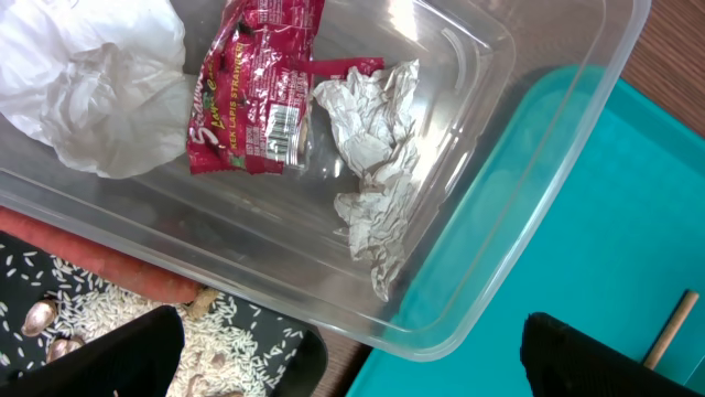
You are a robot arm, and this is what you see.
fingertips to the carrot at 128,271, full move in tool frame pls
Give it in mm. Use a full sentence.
Move 129 millimeters to the left, 55 millimeters down and 95 millimeters forward.
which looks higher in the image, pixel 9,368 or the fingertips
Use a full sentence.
The fingertips are higher in the image.
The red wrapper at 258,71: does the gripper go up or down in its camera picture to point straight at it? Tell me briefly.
Camera frame says up.
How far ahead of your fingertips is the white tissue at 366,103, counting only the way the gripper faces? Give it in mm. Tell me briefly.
141 millimeters from the fingertips.
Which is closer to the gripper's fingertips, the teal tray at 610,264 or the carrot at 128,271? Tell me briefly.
The closer one is the carrot.
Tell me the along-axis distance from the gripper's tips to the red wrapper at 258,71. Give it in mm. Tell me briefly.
Roughly 138 millimeters.
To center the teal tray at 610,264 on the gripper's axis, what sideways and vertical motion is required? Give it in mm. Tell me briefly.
Shift 206 millimeters to the right and 99 millimeters down.
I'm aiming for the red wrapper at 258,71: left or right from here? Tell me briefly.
Left.
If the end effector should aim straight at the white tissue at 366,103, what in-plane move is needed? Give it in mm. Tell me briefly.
Roughly 8 millimeters to the right and 31 millimeters up.
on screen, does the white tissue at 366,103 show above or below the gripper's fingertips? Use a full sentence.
The white tissue at 366,103 appears above the gripper's fingertips in the camera image.
